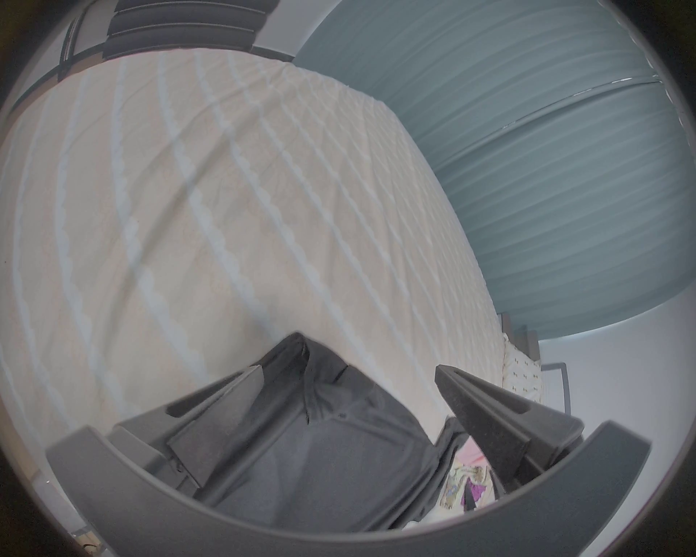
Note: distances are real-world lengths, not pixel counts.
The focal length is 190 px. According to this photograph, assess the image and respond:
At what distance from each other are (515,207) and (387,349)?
132.2cm

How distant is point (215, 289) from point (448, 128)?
144.6 centimetres

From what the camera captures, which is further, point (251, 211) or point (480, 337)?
point (480, 337)

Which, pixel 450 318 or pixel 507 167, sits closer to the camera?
pixel 450 318

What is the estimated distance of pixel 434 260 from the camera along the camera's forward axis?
19.36 inches

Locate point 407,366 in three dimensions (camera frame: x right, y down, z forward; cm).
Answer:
(10.5, 15.2, 30.1)

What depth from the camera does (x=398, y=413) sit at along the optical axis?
24.4 cm

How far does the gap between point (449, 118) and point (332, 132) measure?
1110mm

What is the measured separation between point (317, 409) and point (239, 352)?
102 mm

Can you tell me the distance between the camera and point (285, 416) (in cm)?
15.6

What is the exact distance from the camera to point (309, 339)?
0.198 metres

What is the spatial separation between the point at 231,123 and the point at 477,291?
1006 millimetres

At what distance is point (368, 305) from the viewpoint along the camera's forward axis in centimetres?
27.7

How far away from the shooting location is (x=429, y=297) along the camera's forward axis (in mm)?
408

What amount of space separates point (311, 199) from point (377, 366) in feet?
0.850

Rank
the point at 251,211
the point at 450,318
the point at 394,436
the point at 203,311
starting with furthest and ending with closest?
the point at 450,318 → the point at 394,436 → the point at 251,211 → the point at 203,311

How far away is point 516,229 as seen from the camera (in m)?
0.960

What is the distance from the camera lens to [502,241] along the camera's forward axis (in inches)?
41.66

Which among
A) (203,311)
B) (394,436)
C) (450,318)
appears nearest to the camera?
(203,311)

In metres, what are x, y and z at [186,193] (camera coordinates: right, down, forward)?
(-0.166, -0.088, 0.147)

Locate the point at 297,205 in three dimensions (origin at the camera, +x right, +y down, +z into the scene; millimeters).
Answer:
(-66, -98, 239)

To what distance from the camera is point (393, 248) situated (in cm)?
36.2

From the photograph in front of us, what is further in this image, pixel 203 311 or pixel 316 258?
pixel 316 258
